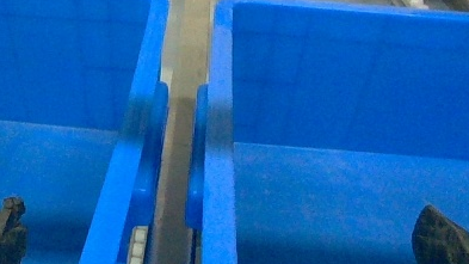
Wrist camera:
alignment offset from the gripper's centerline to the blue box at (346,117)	right: 151 millimeters / down: 161 millimeters
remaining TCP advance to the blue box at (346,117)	330 millimeters
